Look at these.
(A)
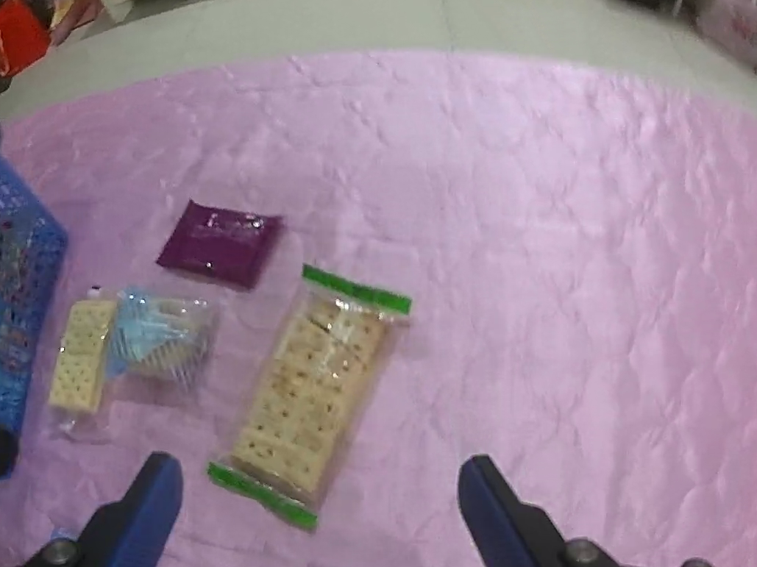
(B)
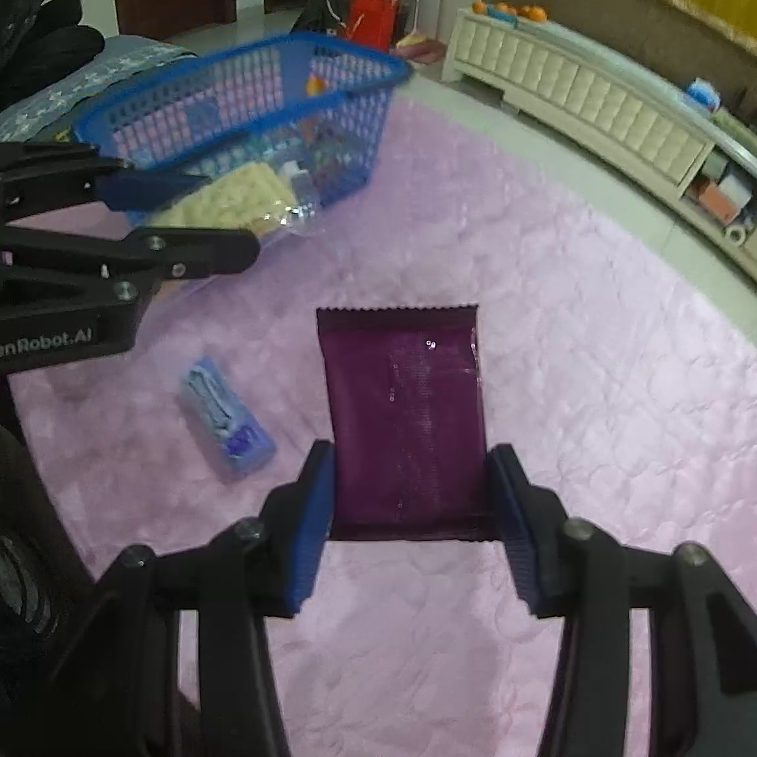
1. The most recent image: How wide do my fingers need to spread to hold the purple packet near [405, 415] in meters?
Roughly 0.045 m.
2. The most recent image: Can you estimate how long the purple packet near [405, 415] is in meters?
Roughly 0.070 m.
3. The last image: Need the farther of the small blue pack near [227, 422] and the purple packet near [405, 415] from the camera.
The small blue pack.
